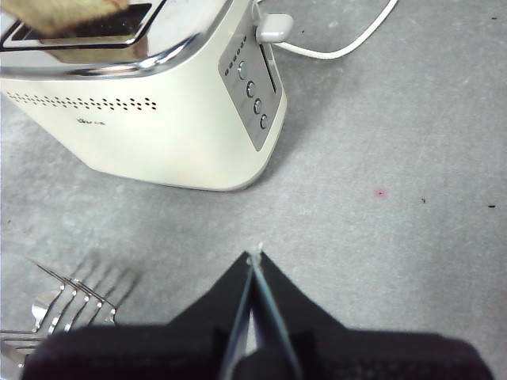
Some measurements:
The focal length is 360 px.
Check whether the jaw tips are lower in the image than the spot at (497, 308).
No.
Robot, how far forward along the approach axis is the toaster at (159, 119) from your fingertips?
That'd be 164 mm.
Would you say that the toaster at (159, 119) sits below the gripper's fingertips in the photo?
No.
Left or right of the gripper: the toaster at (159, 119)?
Hmm, left.
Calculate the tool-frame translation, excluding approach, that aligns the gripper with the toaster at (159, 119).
The gripper should go 77 mm left and 22 mm up.
